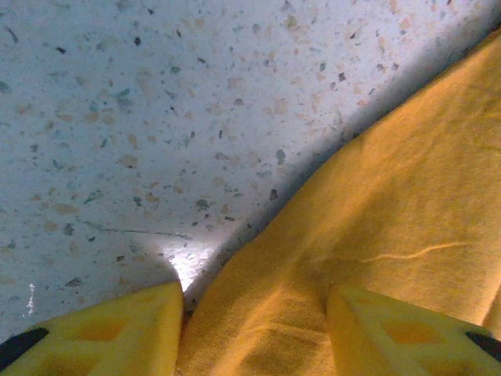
On the wrist cam picture, the yellow cloth near (x=397, y=218) is away from where the fingers aim, vertically, by 1.4 centimeters up.
Relative to the end effector, the yellow cloth near (x=397, y=218) falls on the right.
In the pointing direction, the distance still to close between the jaws and the yellow cloth near (x=397, y=218) is 2.5 centimeters.
